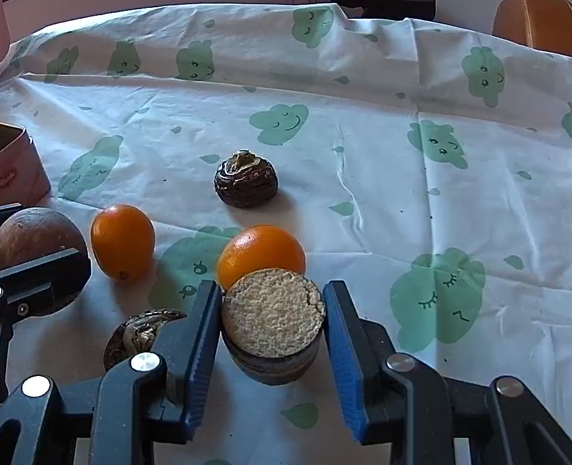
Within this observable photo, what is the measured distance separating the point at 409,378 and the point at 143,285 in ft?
0.46

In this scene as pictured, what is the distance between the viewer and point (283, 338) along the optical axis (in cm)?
10.9

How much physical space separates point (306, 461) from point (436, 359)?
0.221 feet

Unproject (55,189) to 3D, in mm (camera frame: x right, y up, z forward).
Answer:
(-162, 27, 224)

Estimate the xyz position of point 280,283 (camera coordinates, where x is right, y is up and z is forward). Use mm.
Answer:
(-2, -16, 120)

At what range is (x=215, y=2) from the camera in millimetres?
1564

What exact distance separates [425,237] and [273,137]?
13.5 centimetres

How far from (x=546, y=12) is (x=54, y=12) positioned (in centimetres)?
169.5

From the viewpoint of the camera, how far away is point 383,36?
31.1cm

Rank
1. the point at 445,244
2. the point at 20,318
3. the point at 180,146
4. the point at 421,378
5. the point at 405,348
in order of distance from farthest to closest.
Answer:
the point at 180,146 > the point at 445,244 > the point at 405,348 > the point at 20,318 > the point at 421,378

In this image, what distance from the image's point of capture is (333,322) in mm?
106

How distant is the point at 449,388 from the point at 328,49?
315mm

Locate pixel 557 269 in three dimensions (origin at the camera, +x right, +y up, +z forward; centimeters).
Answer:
(16.0, -2.6, 17.6)

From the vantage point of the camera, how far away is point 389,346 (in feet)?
0.29

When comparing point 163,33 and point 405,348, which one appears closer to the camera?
point 405,348

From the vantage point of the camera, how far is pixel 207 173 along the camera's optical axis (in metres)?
0.24

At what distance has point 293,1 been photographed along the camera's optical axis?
2000 millimetres

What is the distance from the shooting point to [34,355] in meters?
0.14

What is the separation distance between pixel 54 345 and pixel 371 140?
241mm

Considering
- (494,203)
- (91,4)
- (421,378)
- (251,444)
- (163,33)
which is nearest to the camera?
(421,378)

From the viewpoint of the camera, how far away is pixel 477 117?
0.958 feet

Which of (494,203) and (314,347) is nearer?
(314,347)

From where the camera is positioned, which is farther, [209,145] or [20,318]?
[209,145]
